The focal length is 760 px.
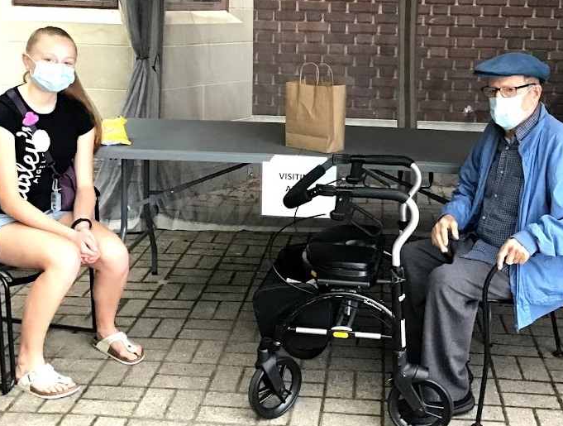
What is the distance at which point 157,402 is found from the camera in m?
2.72

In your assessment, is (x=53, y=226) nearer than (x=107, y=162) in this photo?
Yes

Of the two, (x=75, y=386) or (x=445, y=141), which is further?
(x=445, y=141)

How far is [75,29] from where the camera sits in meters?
5.12

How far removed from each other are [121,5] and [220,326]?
211cm

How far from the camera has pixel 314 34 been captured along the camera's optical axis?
4.54 metres

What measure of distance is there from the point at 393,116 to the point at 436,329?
7.48 ft

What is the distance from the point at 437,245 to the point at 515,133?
47cm

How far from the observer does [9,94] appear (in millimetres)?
2809

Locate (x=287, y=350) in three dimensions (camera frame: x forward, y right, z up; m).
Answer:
(2.92, 0.02, -0.52)

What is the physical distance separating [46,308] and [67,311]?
79cm

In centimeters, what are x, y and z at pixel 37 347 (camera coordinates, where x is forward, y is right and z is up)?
(279, -88, -48)

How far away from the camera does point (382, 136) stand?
366cm

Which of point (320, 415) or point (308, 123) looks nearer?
point (320, 415)

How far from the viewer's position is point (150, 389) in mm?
2816

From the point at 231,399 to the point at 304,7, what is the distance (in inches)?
102

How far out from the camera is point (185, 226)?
4817mm

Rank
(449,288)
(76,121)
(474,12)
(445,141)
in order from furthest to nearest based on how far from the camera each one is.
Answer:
(474,12) > (445,141) > (76,121) > (449,288)

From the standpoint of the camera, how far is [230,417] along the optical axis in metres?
2.62

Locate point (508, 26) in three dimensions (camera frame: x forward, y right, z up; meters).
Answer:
(4.45, 1.34, 1.09)

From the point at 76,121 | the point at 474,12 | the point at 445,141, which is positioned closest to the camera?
the point at 76,121

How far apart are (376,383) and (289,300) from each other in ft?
1.74

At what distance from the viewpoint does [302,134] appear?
3156 millimetres
